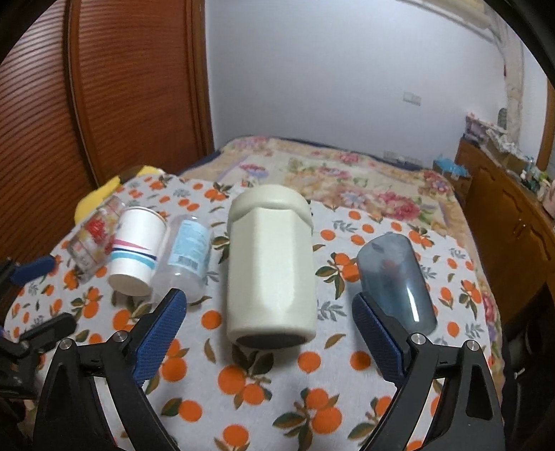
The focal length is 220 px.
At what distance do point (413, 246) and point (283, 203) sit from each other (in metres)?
0.217

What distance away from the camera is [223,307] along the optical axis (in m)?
0.205

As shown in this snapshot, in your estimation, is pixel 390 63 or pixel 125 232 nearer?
pixel 125 232

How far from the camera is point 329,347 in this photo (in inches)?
6.91

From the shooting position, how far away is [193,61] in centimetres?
90.8

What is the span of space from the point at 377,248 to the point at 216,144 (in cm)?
245.8

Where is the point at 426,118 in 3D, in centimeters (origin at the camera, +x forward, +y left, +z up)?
(149.0, -137.0, 98.1)

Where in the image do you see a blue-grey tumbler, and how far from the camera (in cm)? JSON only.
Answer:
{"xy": [396, 276], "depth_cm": 16.8}

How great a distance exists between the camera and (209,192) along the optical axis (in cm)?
36.5

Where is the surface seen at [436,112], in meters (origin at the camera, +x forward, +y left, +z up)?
(1.407, -1.461, 1.037)

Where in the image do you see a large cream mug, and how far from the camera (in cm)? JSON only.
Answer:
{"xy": [271, 272], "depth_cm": 15.4}

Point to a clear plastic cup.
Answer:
(188, 254)

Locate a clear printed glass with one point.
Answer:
(95,236)

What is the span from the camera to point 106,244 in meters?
0.220

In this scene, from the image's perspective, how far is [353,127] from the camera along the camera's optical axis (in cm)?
180.5

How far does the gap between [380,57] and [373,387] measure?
83.37 inches

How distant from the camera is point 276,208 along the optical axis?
0.195m

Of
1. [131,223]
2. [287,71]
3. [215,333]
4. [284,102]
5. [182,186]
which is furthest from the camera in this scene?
[284,102]

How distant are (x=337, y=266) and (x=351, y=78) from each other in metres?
1.924

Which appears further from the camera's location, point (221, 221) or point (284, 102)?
point (284, 102)

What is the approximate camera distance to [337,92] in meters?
1.644
